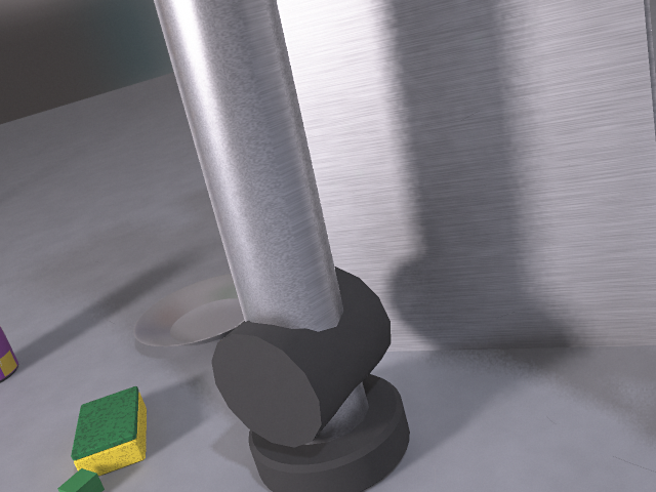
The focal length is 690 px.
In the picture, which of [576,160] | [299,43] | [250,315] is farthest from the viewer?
[299,43]

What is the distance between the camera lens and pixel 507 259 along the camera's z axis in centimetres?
59.7

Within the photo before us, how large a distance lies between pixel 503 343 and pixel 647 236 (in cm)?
15.9

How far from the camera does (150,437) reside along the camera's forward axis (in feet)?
2.129

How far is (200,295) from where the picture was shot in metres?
0.910

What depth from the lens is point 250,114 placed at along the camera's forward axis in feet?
1.387

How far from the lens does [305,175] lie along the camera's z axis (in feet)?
1.500

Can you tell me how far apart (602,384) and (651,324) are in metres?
0.072

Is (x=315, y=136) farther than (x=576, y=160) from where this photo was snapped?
Yes

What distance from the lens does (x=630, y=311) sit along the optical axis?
0.578 m

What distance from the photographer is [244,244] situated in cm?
46.0

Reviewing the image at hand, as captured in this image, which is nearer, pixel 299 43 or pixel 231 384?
pixel 231 384

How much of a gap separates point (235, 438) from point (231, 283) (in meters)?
0.326

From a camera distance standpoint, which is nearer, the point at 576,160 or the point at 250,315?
the point at 250,315

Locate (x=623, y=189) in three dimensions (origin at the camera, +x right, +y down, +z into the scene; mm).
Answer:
(229, -44, 538)

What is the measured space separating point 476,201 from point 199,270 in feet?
1.824

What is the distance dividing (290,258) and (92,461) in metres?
0.292

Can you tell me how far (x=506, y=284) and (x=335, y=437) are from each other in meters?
0.207

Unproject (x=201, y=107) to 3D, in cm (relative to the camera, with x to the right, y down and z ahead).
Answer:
(-7.8, -8.6, 42.6)

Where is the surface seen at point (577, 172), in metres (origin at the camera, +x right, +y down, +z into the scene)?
(0.196, -0.058, 0.545)

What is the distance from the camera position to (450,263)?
61.8 cm

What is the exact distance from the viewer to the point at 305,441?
1.615 ft

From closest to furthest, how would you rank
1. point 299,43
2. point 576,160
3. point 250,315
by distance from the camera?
1. point 250,315
2. point 576,160
3. point 299,43
